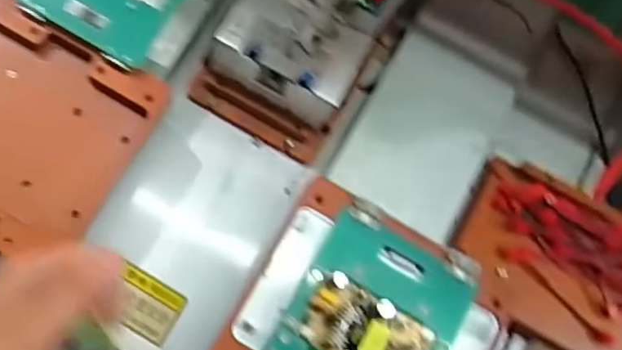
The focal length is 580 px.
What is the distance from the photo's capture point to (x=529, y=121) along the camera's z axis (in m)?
0.672

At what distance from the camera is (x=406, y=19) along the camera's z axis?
0.646 metres

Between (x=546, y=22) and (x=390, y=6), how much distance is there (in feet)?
0.726

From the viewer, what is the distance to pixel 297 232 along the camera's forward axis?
504mm

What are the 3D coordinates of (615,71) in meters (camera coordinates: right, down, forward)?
(0.301, -0.101, 0.703)

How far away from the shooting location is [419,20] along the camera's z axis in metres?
0.643

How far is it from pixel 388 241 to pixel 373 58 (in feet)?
0.666

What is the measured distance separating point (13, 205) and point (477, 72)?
450mm

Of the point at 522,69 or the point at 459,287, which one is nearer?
the point at 459,287

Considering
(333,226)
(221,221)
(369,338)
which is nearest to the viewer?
(369,338)

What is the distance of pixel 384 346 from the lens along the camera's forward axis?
46.4 cm

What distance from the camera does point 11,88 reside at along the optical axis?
19.23 inches

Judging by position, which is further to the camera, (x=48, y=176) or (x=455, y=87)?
(x=455, y=87)

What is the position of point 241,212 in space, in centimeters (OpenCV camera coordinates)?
(-7.0, 3.7, 57.6)

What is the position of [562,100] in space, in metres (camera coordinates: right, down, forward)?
(0.247, -0.072, 0.683)

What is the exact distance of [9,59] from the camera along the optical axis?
490 mm

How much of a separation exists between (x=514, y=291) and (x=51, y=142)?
0.447 m

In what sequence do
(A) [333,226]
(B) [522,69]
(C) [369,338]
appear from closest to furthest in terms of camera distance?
1. (C) [369,338]
2. (A) [333,226]
3. (B) [522,69]

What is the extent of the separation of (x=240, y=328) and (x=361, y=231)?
0.432 feet

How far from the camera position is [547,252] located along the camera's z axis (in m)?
0.603

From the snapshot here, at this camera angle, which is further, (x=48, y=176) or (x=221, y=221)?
(x=221, y=221)

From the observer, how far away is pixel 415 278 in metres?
0.509

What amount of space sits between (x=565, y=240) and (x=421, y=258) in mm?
155
